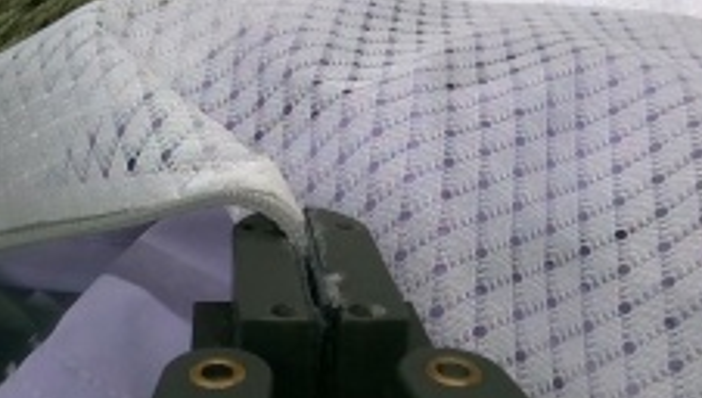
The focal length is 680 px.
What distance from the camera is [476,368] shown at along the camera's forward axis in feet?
0.241

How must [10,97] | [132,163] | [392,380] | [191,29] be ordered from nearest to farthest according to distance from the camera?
[392,380], [132,163], [10,97], [191,29]

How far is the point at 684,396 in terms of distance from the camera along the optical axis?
128mm

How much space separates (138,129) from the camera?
11.3cm

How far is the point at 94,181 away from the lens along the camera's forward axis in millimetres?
114

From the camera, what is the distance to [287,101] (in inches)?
5.96

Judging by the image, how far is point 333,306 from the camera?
83 millimetres

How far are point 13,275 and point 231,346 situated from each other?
0.074 m

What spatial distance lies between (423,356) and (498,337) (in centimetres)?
5.9

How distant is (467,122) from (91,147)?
0.078 m

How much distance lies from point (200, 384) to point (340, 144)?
85mm

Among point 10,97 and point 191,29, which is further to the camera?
point 191,29

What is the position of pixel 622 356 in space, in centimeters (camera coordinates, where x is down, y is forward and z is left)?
(2.9, 13.1, -5.0)

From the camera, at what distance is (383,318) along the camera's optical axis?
8.0 cm

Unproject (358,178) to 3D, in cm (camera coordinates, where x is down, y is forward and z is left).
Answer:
(-0.4, 14.2, -0.1)

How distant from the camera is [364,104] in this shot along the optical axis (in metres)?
0.152

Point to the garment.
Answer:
(97,352)

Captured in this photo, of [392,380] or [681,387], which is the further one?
[681,387]
